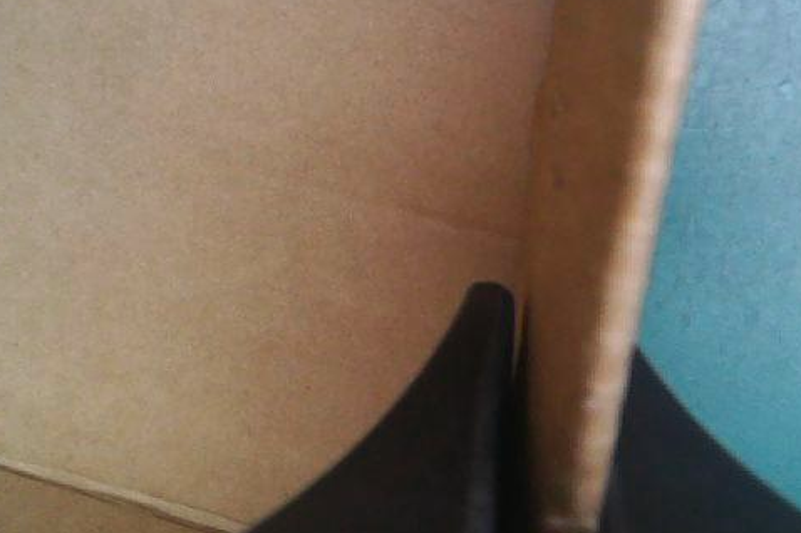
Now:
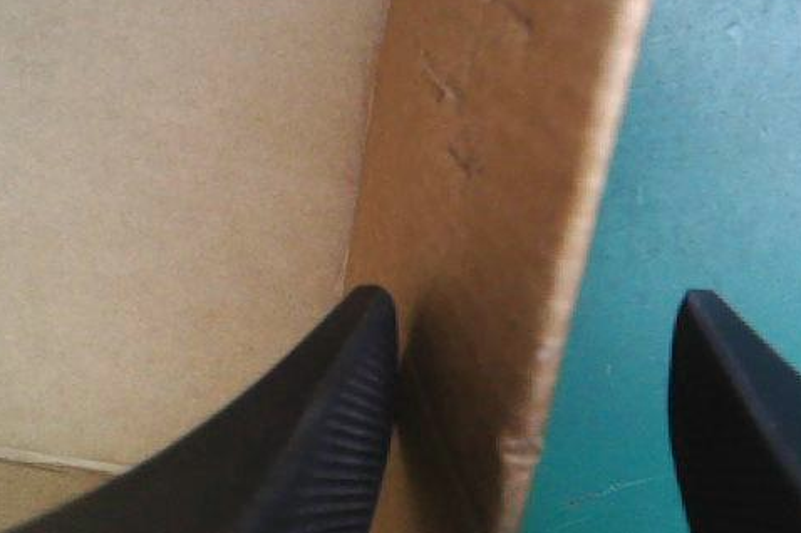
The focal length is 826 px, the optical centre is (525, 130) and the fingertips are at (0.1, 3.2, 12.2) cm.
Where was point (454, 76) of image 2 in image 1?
[562, 85]
